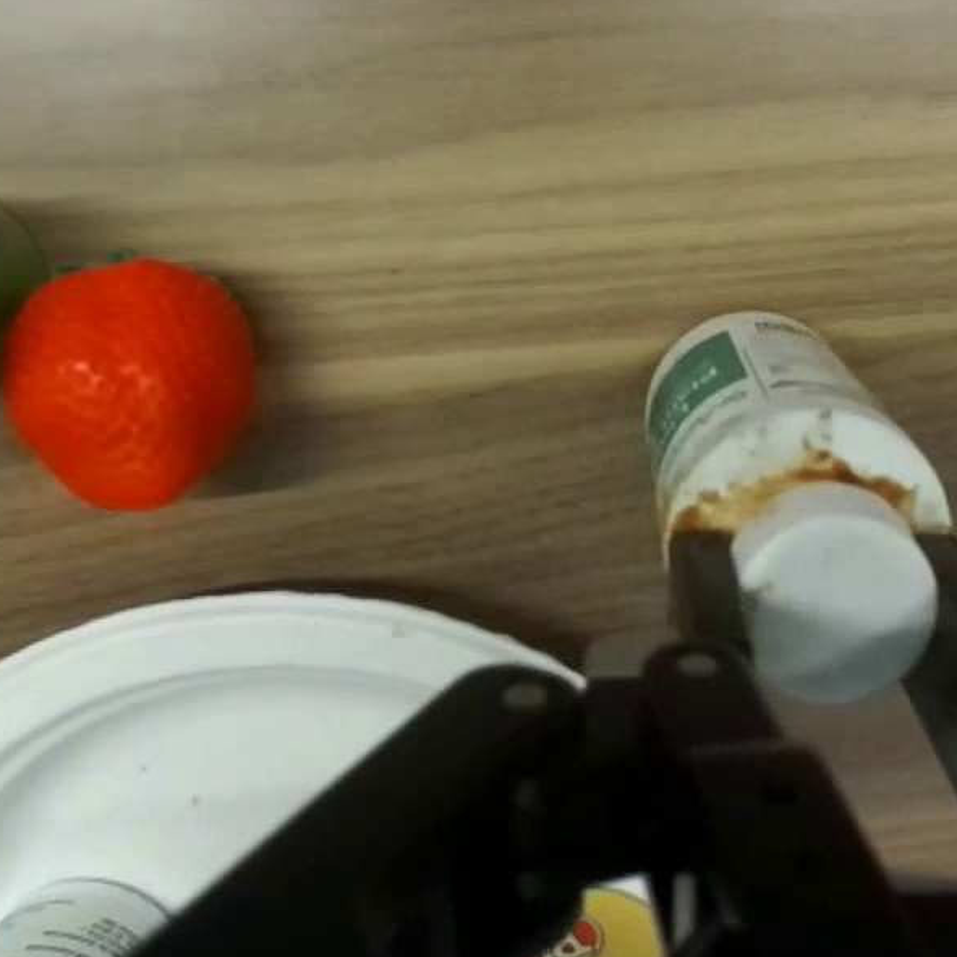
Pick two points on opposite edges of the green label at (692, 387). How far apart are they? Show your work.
True size ≈ 2.4 cm
Edges: (646, 435), (734, 345)
Size in the image = √((734 − 646)² + (435 − 345)²) = 126 px
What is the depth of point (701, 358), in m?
0.212
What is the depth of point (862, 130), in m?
0.230
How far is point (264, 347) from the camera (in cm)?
24.3
